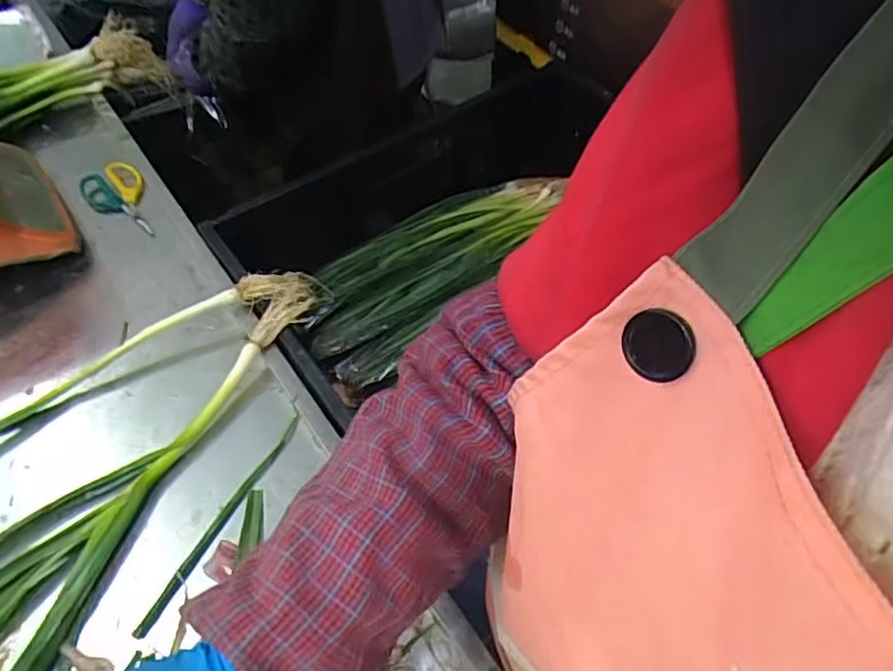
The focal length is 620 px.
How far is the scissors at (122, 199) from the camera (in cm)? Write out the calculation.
Edges: (81, 179), (154, 234)
Physical size across the view ~ 12.4 cm
Apparent size = sqrt((154 - 81)**2 + (234 - 179)**2) = 91 px
Distance from the camera = focal length * physical size / apparent size = 620 * 12.4 / 91 = 84.5 cm
